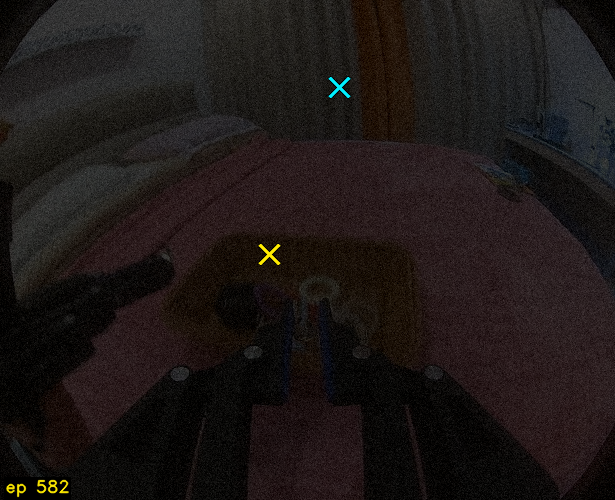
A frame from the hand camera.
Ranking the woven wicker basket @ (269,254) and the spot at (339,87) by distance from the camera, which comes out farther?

The spot at (339,87).

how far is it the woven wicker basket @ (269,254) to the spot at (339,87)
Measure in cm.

174.9 cm.

